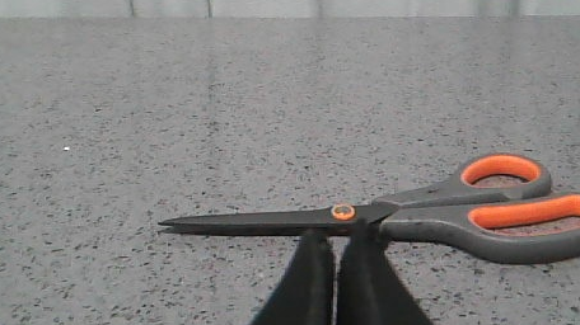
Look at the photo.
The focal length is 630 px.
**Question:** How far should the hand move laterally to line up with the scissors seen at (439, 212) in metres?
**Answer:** right: 0.048

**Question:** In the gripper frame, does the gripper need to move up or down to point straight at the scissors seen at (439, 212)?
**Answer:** down

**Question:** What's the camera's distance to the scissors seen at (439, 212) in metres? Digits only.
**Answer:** 0.280

